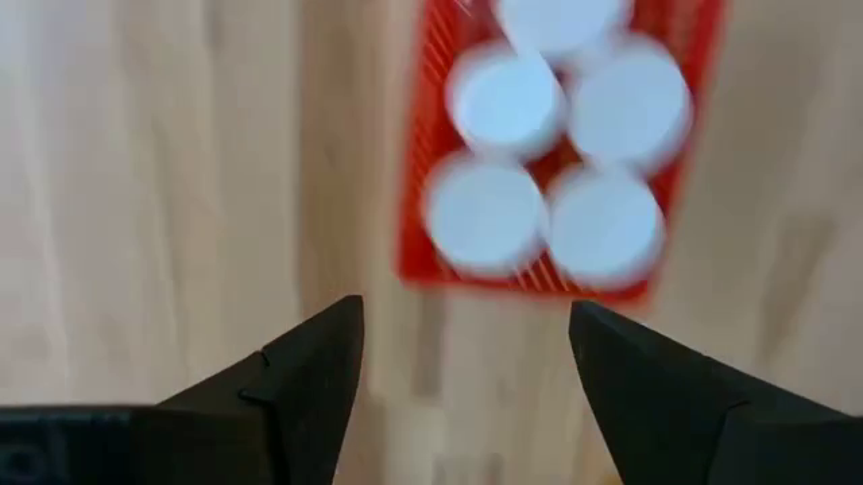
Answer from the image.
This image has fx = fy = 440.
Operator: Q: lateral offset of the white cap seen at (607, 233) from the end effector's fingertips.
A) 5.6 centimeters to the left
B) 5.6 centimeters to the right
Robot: B
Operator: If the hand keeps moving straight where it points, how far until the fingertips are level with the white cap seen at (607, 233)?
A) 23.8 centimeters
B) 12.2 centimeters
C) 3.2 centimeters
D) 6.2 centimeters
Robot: D
